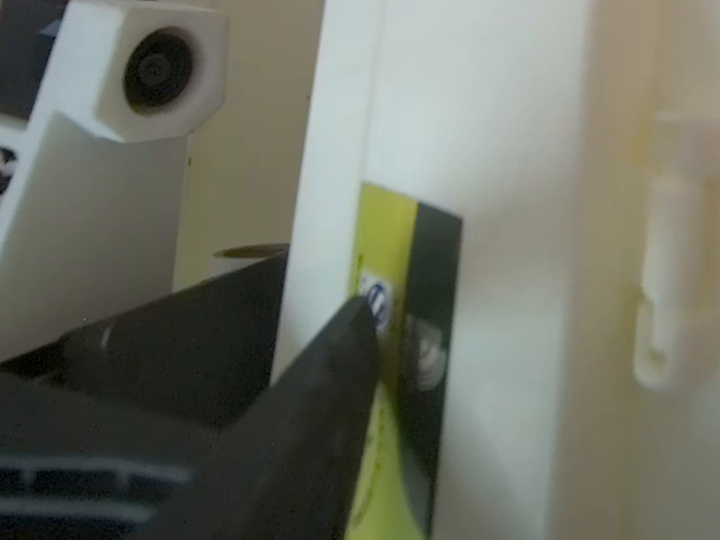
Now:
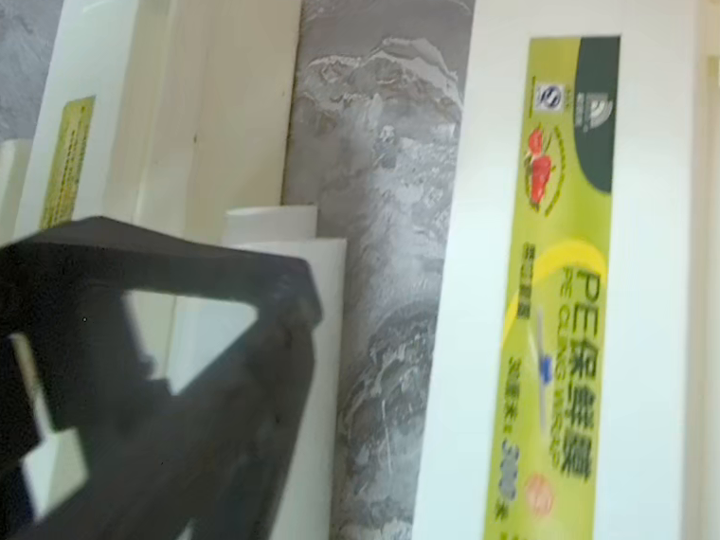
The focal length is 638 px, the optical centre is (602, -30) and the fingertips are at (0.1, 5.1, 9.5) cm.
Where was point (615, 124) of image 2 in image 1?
[444, 402]
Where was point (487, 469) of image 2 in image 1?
out of view
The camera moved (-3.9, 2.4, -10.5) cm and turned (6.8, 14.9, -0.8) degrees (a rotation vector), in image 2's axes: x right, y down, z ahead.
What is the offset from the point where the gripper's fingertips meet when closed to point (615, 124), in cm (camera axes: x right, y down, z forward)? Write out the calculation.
Same point in image 1: (444, 402)
Lens distortion: small
Without the rotation = (444, 402) rotated by (-6.8, -14.9, 0.8) degrees = (214, 580)
Parallax in y = 580 - 124 = 456 px
Pixels from centre = 580 - (-30) = 610 px
Depth = (focal length * move down - pixels from centre * move ahead) / parallax = (638 * 2.4 - 610 * (-10.5)) / 456 = (1531.2 - (-6405)) / 456 = 7936.2 / 456 = 17.4 cm
Right of the camera: about 0.3 cm
Down from the camera: about 3.9 cm
From the fingertips = (right, down, depth) - fingertips = (0.3, 3.9, 17.4) - (0.1, 5.1, 9.5) = (0.2, -1.2, 7.9) cm
Between the fingers? no
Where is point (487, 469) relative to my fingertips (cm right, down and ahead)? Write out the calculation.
Same point in image 1: out of view, so can't triangulate
Depth by eye: about 15.8 cm
Right of the camera: about -2.8 cm
Down from the camera: about 11.6 cm
From the fingertips = (right, down, depth) - fingertips = (-2.8, 11.6, 15.8) - (0.1, 5.1, 9.5) = (-2.9, 6.5, 6.3) cm
Between the fingers? no
